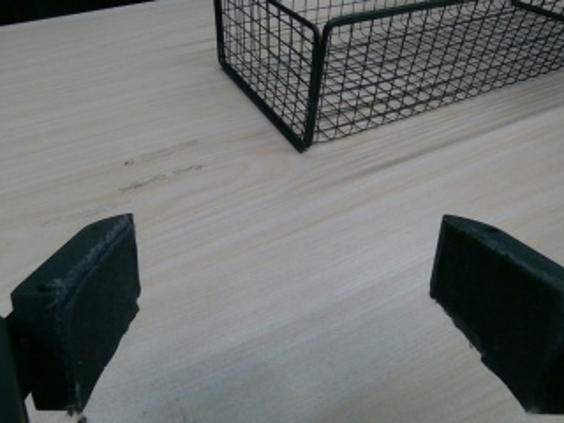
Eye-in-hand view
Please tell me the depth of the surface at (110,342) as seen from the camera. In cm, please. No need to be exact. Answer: 8cm
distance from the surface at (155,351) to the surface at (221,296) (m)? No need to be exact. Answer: 0.04m
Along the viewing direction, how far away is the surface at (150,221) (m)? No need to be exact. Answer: 0.21m
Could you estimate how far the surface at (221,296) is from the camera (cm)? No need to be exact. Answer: 18cm
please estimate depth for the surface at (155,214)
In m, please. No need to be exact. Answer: 0.22m
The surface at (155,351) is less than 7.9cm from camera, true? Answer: nope
